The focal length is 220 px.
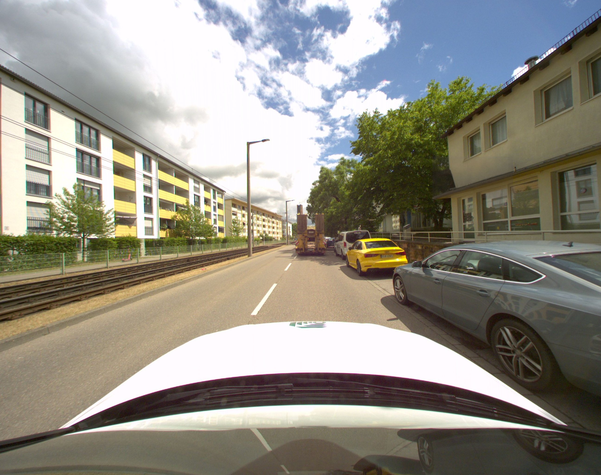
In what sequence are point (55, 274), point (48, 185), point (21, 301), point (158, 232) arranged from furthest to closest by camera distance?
point (158, 232) > point (48, 185) > point (55, 274) > point (21, 301)

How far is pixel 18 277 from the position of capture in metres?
11.1

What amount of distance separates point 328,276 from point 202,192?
42.8 m

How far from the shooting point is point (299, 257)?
17.3m

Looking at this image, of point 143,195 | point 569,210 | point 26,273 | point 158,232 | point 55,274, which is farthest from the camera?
point 158,232

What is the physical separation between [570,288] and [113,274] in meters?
15.1

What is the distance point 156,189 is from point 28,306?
2921 cm

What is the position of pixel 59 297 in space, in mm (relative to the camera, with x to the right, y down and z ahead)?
(-7983, 1962, 7320)

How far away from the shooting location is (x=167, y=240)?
2856cm

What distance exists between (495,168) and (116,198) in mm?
35265

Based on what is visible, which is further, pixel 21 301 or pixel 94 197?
pixel 94 197

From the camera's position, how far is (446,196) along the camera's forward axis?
1259 cm

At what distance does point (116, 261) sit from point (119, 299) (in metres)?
16.0

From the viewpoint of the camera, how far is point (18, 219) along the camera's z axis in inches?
641

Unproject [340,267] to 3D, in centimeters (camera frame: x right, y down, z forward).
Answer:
(181, 154, 1132)

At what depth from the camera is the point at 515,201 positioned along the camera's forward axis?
354 inches

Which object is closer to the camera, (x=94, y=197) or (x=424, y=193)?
(x=424, y=193)

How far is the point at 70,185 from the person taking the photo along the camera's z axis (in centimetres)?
1994

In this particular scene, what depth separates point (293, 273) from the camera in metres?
9.47

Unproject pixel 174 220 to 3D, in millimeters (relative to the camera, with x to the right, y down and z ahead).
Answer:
(-19204, -2217, 33188)

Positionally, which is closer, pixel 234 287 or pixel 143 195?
pixel 234 287

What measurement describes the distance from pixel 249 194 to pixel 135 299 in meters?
14.2

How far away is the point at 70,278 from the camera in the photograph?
1059 centimetres
